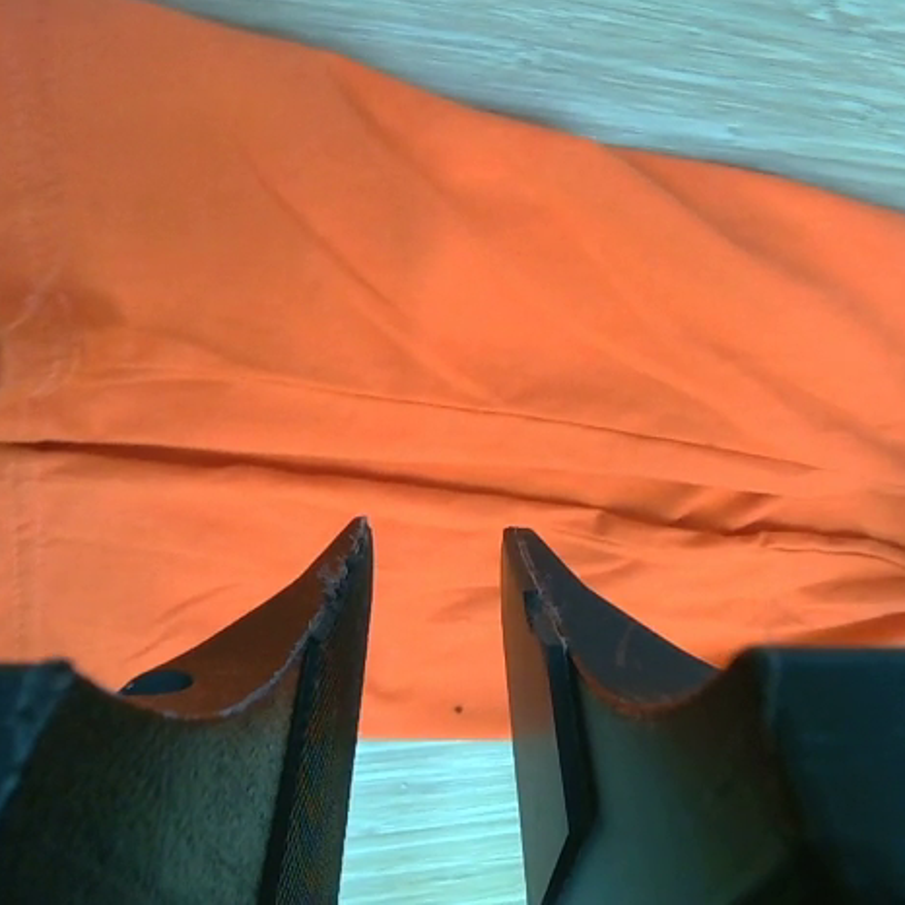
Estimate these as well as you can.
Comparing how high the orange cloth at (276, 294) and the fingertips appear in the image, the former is higher.
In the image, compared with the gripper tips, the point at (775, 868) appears lower.
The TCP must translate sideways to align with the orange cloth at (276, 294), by 5 centimeters to the left.
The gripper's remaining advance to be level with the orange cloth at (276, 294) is 9 centimeters.
